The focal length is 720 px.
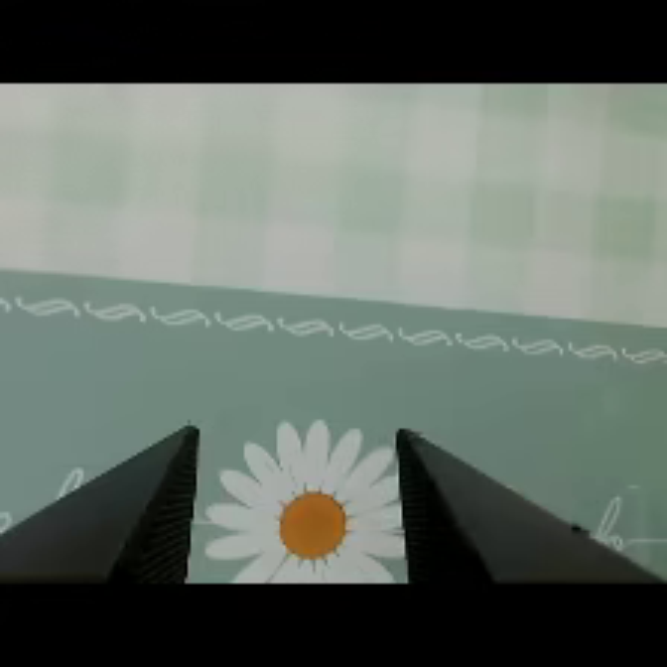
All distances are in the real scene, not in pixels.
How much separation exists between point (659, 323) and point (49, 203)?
359 mm

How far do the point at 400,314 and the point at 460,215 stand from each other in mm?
67

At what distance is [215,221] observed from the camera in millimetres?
392

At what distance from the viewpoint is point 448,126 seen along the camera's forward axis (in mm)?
411

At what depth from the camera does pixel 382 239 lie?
40.6 cm

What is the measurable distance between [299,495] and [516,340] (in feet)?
0.508

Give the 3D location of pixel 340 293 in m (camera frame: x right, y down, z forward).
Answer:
(0.017, -0.029, 0.403)

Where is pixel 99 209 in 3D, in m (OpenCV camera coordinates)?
(-0.113, -0.073, 0.383)

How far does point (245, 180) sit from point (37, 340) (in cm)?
14.1

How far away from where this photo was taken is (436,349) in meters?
0.412

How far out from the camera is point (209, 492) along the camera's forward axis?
39.0 cm

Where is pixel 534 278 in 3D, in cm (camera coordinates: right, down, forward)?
(13.1, -3.9, 42.0)

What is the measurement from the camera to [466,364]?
414 millimetres

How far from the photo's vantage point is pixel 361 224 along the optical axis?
40.4cm

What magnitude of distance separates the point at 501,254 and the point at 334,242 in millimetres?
99

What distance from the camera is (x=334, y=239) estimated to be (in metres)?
0.402

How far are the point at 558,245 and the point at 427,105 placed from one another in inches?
4.42

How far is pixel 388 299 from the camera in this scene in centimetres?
40.7
